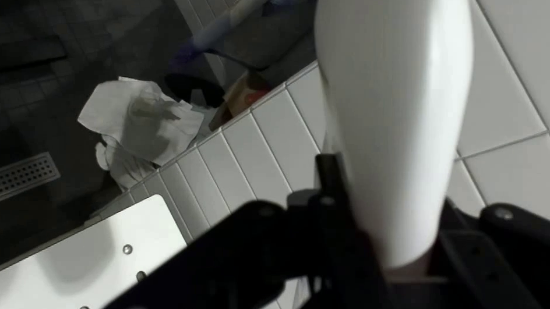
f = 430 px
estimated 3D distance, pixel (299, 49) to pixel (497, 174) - 87 centimetres
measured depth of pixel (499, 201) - 37 centimetres
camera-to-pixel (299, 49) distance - 118 centimetres
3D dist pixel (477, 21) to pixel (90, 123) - 107 centimetres
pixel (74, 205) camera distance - 108 centimetres
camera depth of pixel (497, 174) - 37 centimetres
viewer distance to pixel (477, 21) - 33 centimetres
